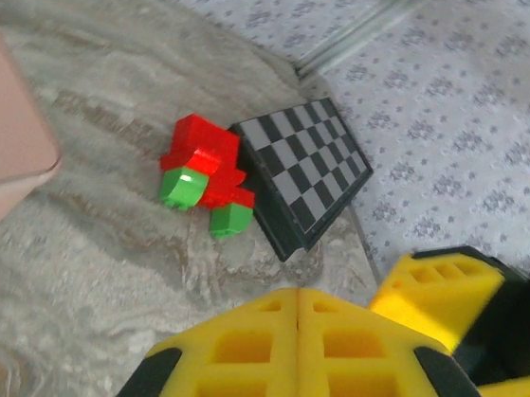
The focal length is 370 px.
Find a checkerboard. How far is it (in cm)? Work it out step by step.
Pixel: (305, 164)
Edges: (277, 111), (328, 226)
Span in pixels = √((328 − 277)² + (226 − 111)²) = 126 px
Physical span ≈ 18.3 cm
Depth = focal length × physical span / span in pixels = 370 × 18.3 / 126 = 53.7 cm
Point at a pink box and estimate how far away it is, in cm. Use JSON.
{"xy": [21, 154], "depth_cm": 20.0}
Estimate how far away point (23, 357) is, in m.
0.232
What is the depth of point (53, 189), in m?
0.291
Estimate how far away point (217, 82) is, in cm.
53.6
